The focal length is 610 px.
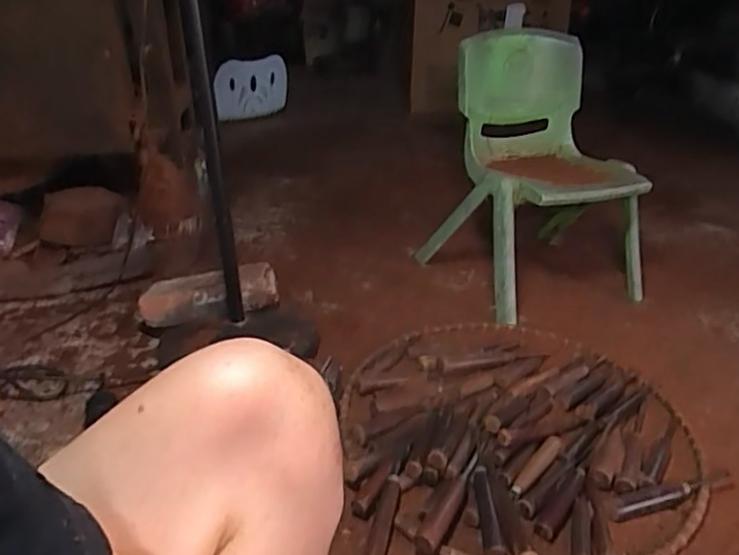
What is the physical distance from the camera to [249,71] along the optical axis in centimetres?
266.9

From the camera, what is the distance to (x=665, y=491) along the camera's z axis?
2.627ft

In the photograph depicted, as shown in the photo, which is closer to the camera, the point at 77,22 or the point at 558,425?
the point at 558,425

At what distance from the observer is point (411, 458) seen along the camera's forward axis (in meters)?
0.809

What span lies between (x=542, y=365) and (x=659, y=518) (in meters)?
0.317

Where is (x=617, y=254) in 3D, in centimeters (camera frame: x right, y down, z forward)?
(62.0, -5.8, 153.9)

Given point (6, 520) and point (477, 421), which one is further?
point (477, 421)

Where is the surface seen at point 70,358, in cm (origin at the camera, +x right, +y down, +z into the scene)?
(-53.6, 14.5, 110.0)

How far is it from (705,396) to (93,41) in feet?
4.512

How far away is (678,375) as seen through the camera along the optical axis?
108.0 cm

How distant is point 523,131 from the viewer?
4.511ft

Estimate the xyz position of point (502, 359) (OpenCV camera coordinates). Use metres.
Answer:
(0.226, 0.140, 1.053)

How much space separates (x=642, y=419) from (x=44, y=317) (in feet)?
3.792

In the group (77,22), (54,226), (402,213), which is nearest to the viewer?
(77,22)

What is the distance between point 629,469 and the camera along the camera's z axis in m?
0.830

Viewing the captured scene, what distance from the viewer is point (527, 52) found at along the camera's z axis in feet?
4.149

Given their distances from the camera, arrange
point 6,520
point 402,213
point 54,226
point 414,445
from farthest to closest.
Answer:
point 402,213, point 54,226, point 414,445, point 6,520

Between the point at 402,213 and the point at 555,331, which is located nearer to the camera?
the point at 555,331

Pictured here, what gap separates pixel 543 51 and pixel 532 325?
1.889 feet

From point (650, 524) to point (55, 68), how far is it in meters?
1.397

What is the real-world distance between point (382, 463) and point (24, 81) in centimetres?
115.1

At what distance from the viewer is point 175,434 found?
343mm

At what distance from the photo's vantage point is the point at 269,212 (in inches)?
67.64
